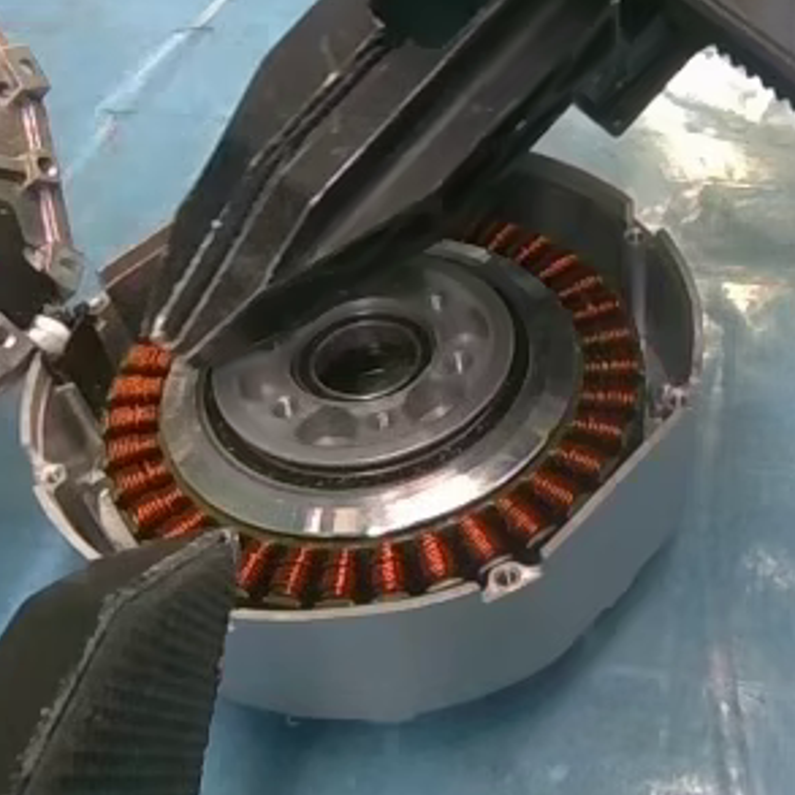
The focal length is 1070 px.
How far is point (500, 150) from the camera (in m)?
0.14
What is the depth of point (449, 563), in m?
0.13
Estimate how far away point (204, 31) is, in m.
0.26
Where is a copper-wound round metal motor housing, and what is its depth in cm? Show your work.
Position in the image: (446, 468)
Edges: (56, 523), (691, 392)
Apparent size = √((691 − 56)² + (523 − 392)²) = 648 px
True size ≈ 8.0 cm
Depth = focal length × true size / apparent size = 1070 × 8.0 / 648 = 13.2 cm
